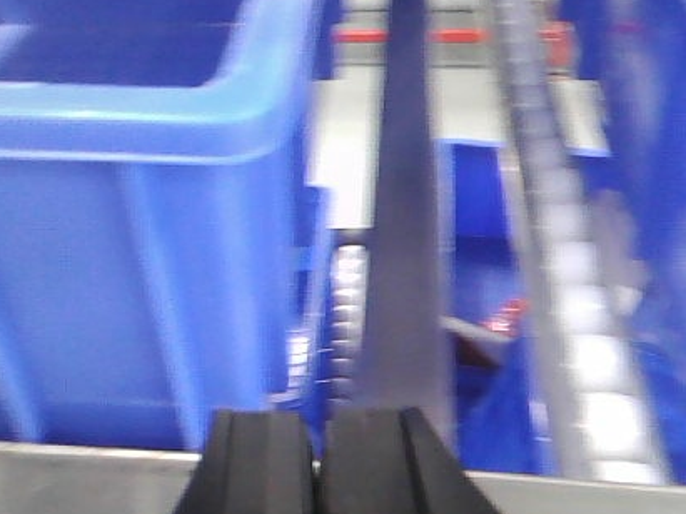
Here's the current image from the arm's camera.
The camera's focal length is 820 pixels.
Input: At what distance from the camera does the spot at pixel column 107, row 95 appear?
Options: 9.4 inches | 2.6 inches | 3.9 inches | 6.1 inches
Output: 9.4 inches
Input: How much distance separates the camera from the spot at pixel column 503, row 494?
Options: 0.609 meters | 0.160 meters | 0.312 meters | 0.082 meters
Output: 0.312 meters
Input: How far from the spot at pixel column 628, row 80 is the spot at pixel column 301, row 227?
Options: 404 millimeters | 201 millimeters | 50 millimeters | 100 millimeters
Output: 201 millimeters
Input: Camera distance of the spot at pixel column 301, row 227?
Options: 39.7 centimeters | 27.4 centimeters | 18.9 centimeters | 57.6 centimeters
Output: 39.7 centimeters
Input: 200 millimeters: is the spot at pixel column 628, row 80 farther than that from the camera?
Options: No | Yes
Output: Yes
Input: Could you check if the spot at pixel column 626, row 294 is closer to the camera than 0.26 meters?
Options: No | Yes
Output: No
